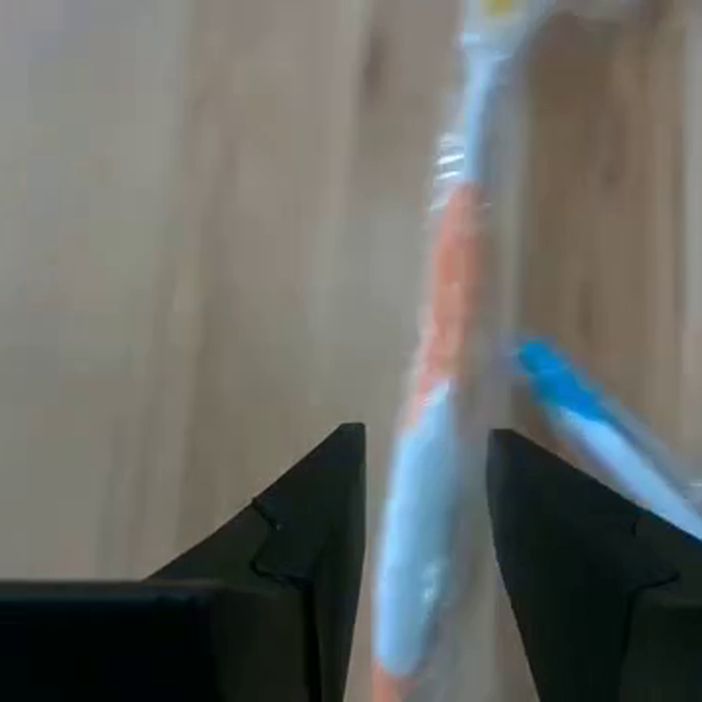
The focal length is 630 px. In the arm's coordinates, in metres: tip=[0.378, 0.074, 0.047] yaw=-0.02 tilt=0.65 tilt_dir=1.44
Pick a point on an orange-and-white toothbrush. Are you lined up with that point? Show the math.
Orange-and-white toothbrush: pixel (433, 371)
Spot straight below the gripper: (410, 483)
Error right in the image ≈ 0.006 m
Error up in the image ≈ 0.026 m
Image right, in the arm's axes = (cos(yaw), sin(yaw)) = (cos(-0.02), sin(-0.02)) = (1.000, -0.020)
Image up, in the arm's axes = (-sin(yaw), cos(yaw)) = (0.020, 1.000)
Move = error right * image right + error up * image up = 0.006 * (1.000, -0.020) + 0.026 * (0.020, 1.000) = (0.007, 0.026) m
Goal = tip + move = (0.378, 0.074) + (0.007, 0.026) = (0.385, 0.100) m
Length of the move = sqrt(0.007^2 + 0.026^2) = 0.027 m
Lined up (within 0.02 m)? 0.027 >= 0.02, so no
